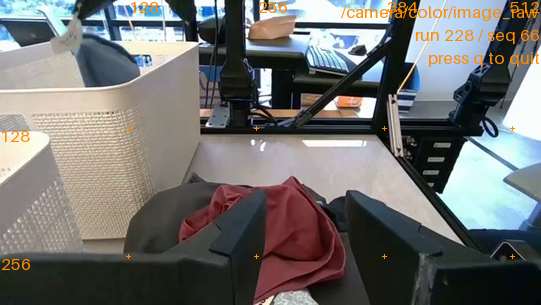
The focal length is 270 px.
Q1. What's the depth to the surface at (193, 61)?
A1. 20.9 inches

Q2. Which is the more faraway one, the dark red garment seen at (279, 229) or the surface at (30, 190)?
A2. the dark red garment seen at (279, 229)

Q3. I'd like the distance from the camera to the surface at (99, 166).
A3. 12.4 inches

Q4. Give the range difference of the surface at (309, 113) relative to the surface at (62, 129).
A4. 15.8 inches

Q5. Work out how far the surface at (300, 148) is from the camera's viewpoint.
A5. 25.3 inches

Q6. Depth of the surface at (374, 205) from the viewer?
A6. 3.4 inches

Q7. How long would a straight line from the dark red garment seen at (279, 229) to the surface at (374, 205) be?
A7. 9.0 inches

